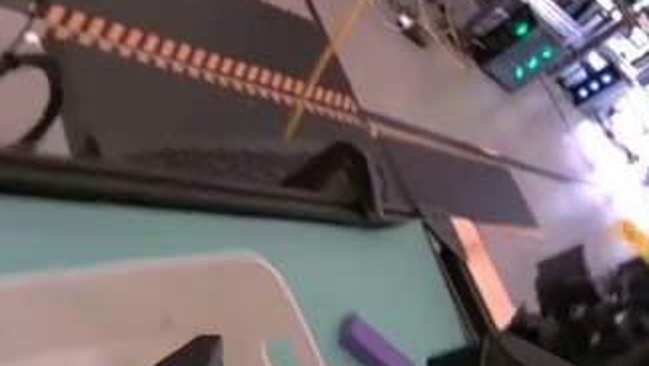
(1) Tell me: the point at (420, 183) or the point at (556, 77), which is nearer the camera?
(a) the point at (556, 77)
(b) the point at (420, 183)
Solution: b
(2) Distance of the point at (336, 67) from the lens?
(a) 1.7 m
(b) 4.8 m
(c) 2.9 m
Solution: c
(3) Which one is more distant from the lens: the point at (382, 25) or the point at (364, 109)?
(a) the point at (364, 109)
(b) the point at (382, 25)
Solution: b
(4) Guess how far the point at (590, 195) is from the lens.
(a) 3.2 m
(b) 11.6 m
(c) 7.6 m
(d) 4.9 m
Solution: d
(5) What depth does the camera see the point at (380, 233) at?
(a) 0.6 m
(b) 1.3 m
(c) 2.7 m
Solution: a
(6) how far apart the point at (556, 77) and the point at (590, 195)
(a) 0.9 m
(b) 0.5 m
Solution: a
